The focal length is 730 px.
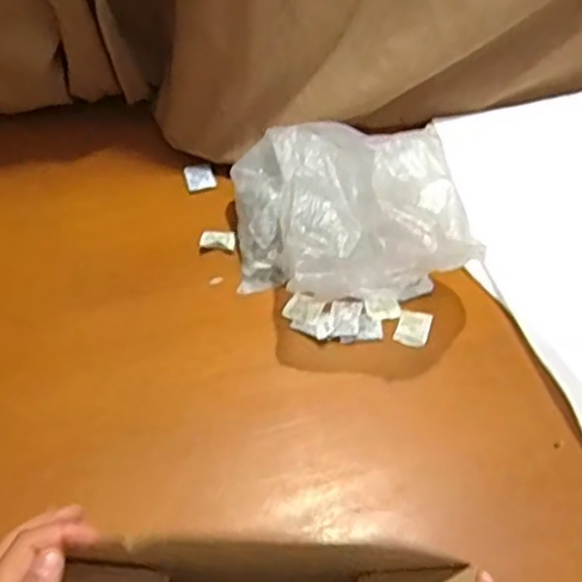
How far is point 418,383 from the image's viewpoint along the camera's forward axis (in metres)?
0.644

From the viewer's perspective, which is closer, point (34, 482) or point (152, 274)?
point (34, 482)

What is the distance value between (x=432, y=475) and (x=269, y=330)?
0.613 ft

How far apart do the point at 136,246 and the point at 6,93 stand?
0.217 m

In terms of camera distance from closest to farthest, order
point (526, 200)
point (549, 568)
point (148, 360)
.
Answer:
point (549, 568) < point (148, 360) < point (526, 200)

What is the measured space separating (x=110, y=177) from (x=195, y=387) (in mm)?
264

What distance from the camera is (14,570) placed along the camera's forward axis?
1.305 feet

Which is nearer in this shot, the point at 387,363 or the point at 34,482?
the point at 34,482

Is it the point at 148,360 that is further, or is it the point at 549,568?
the point at 148,360

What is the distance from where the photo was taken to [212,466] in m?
0.599

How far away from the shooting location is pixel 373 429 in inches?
24.49

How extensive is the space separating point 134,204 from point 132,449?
260 millimetres

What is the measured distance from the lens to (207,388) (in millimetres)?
634

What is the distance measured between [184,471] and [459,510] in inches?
8.61

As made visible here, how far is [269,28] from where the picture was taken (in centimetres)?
62.7

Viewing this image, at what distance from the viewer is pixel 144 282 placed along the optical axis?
69.3cm

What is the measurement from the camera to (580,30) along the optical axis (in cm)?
75.0

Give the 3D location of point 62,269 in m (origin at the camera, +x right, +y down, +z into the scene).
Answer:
(-0.214, -0.021, 0.696)

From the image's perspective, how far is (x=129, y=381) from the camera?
63.5 cm

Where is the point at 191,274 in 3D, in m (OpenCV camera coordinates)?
(-0.094, -0.016, 0.698)

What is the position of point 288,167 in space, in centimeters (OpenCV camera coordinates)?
(-0.2, -10.9, 64.2)

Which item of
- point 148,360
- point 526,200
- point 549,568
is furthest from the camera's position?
point 526,200

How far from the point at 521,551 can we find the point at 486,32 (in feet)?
1.557
